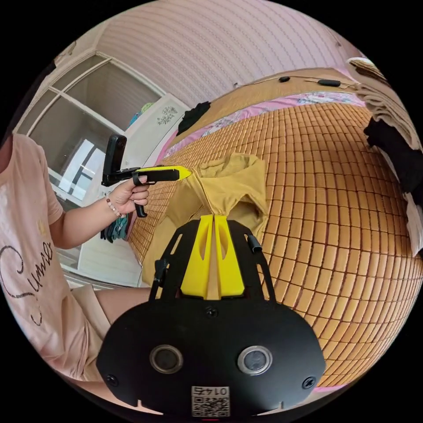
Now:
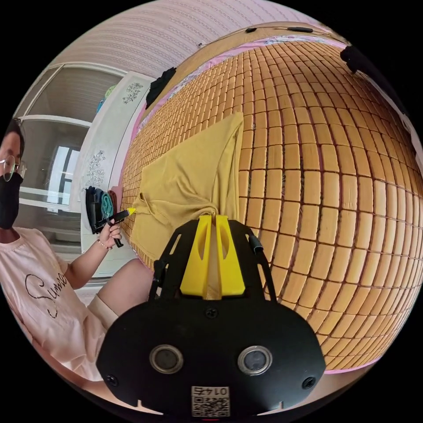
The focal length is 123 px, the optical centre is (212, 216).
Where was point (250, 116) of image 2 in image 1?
[281, 187]
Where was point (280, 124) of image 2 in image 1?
[303, 201]
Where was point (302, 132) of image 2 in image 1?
[317, 211]
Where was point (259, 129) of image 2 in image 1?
[286, 202]
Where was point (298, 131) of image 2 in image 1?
[314, 210]
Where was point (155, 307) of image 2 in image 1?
on the gripper
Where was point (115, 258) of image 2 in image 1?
[112, 266]
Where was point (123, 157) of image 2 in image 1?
hidden
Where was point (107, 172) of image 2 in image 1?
hidden
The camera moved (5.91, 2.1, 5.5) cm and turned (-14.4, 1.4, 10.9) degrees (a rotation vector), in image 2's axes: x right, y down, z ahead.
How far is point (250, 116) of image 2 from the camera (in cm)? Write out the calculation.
Same point in image 1: (281, 187)
Lens distortion: too large to triangulate
Depth ≈ 16.0 cm
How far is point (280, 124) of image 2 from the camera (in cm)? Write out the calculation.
Same point in image 1: (303, 201)
Lens distortion: too large to triangulate
Depth ≈ 13.0 cm
